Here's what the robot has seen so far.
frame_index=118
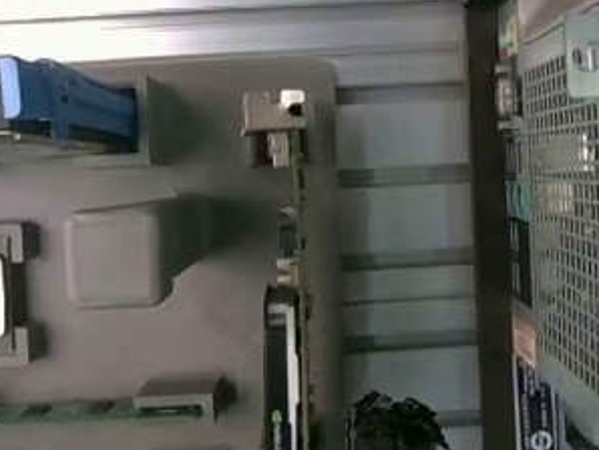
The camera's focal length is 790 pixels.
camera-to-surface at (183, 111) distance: 0.37 m
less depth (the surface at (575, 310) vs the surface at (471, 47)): The surface at (575, 310)
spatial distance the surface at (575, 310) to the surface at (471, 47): 0.14 m
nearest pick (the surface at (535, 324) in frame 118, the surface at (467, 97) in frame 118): The surface at (535, 324) in frame 118
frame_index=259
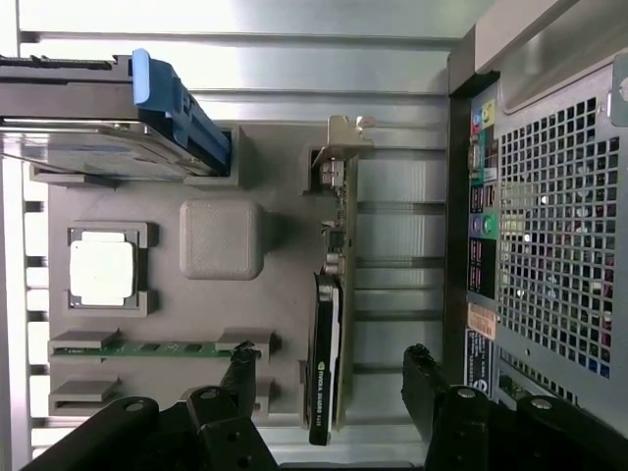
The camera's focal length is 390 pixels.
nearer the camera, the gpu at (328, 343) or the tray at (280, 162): The gpu
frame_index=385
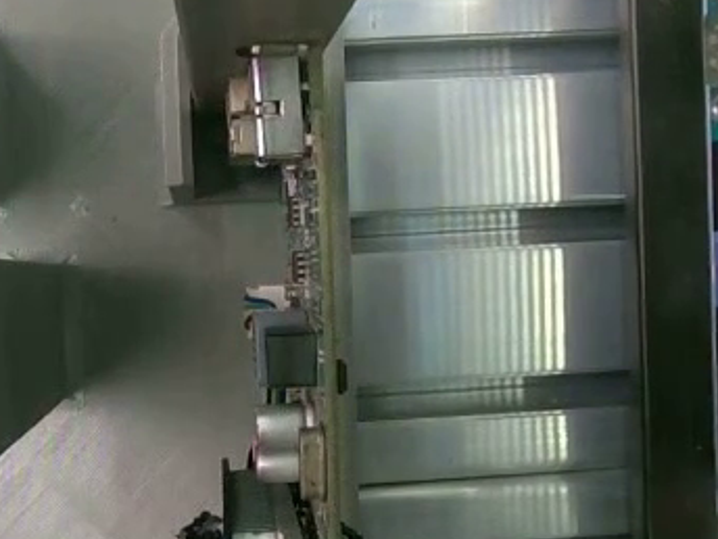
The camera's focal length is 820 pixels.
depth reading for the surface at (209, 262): 0.18 m
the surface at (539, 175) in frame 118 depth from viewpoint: 0.30 m
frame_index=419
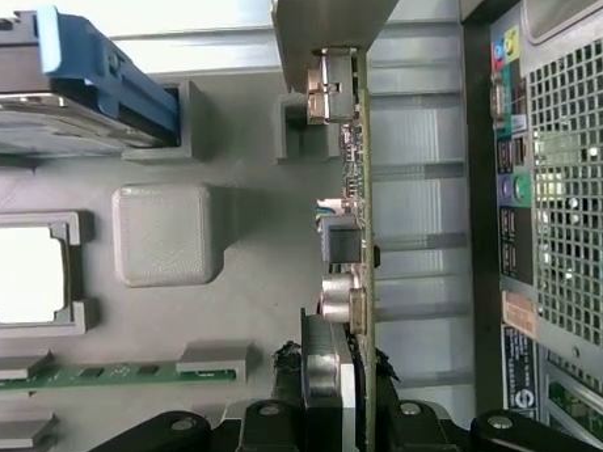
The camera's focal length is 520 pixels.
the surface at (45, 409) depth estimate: 0.29 m
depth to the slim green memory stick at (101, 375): 0.27 m
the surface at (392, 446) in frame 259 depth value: 0.29 m
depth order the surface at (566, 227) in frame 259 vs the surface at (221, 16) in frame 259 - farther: The surface at (221, 16) in frame 259
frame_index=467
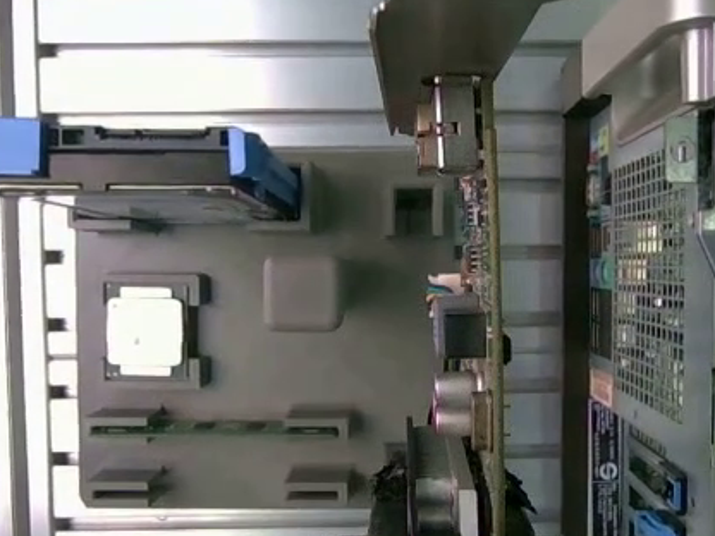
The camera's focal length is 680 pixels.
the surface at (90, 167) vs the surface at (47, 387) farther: The surface at (47, 387)
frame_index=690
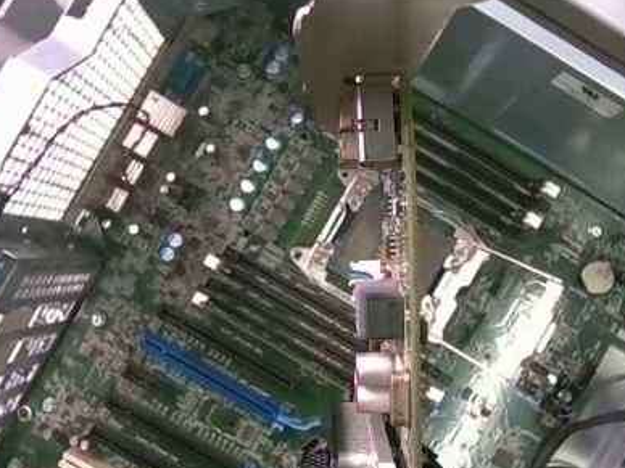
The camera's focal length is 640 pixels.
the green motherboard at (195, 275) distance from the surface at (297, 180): 0.08 m
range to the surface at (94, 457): 0.37 m
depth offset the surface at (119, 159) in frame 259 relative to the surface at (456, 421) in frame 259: 0.09 m
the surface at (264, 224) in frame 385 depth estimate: 0.19 m
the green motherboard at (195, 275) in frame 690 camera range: 0.38 m
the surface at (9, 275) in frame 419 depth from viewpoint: 0.27 m
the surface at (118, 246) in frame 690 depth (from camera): 0.38 m
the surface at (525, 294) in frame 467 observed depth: 0.39 m
